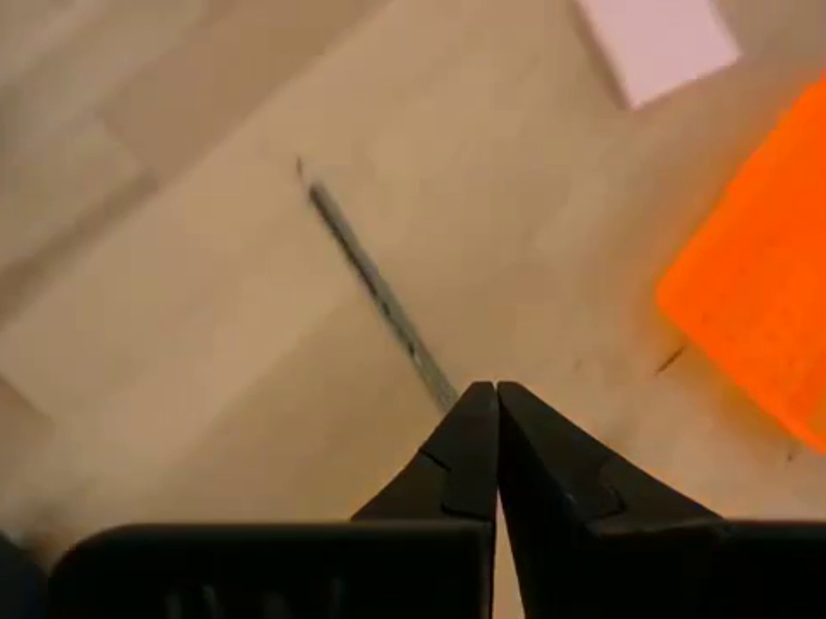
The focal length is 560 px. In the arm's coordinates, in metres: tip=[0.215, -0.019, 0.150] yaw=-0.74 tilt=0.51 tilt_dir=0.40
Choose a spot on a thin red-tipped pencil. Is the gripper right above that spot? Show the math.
Thin red-tipped pencil: pixel (374, 282)
Spot straight below the gripper: (383, 392)
Offset right in the picture ≈ -0.005 m
Offset up in the picture ≈ 0.053 m
Picture right, in the arm's axes = (cos(yaw), sin(yaw)) = (cos(-0.74), sin(-0.74)) = (0.738, -0.674)
Picture up, in the arm's axes = (-sin(yaw), cos(yaw)) = (0.674, 0.738)
Move = offset right × picture right + offset up × picture up = -0.005 × (0.738, -0.674) + 0.053 × (0.674, 0.738) = (0.032, 0.042) m
Target = tip + move = (0.215, -0.019) + (0.032, 0.042) = (0.247, 0.023) m
Distance to move = √(0.032² + 0.042²) = 0.053 m
Lined up (within 0.02 m)? 0.053 ≥ 0.02, so no
